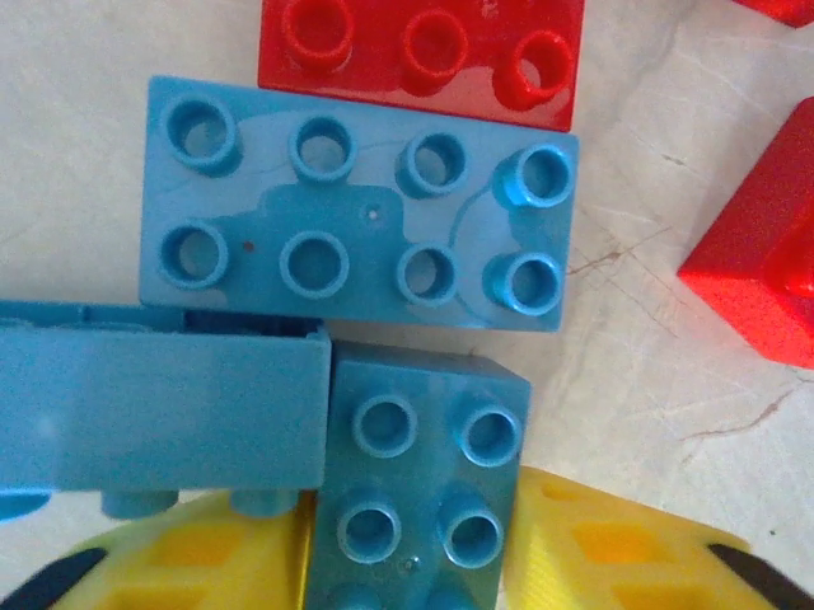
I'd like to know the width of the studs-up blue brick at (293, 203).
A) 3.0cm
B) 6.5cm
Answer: A
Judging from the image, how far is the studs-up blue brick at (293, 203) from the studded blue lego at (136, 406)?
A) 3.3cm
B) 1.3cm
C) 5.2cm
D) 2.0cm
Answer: A
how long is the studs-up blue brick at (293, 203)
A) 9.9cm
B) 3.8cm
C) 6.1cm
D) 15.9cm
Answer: C
